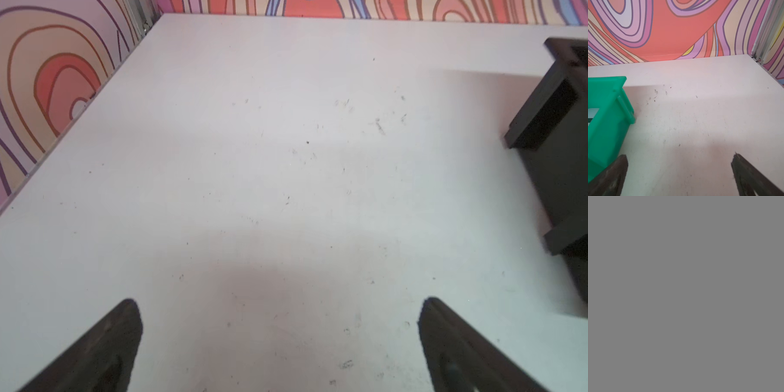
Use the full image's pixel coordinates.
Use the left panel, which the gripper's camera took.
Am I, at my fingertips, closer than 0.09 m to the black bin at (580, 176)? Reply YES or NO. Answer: NO
